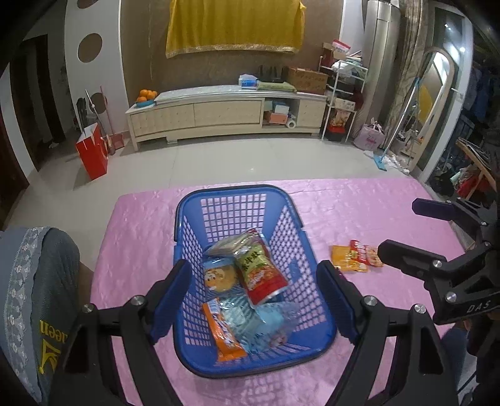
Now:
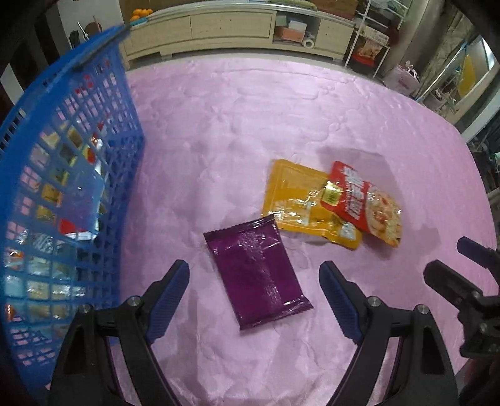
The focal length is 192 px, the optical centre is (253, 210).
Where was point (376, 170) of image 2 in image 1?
[367, 238]
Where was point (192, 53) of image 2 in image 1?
[195, 140]
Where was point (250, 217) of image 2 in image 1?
hidden
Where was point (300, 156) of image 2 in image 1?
[337, 241]
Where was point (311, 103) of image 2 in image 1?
[333, 211]
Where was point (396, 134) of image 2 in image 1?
[374, 213]
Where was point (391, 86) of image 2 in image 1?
[361, 146]
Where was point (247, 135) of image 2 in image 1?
[314, 236]
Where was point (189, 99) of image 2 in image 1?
hidden
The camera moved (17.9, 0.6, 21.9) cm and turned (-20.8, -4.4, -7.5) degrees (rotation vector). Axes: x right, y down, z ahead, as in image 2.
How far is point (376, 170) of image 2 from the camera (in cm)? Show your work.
In image 1: (367, 238)
Lens distortion: too large to triangulate
Depth ≈ 18.2 cm
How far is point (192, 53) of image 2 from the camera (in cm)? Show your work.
In image 1: (195, 140)
Lens distortion: too large to triangulate
Depth ≈ 102.3 cm
